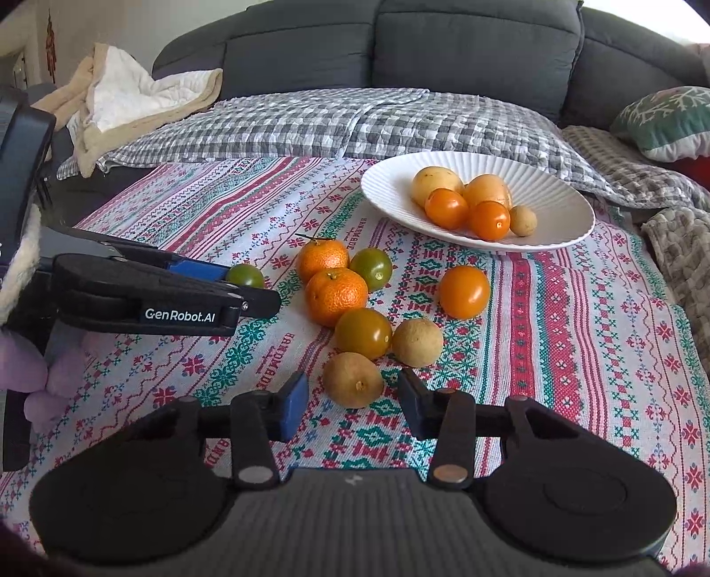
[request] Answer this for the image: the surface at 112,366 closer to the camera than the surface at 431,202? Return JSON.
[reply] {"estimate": true}
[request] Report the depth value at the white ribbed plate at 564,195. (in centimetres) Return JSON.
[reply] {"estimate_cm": 26.1}
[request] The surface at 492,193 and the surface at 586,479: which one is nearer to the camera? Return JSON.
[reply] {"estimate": "surface at 586,479"}
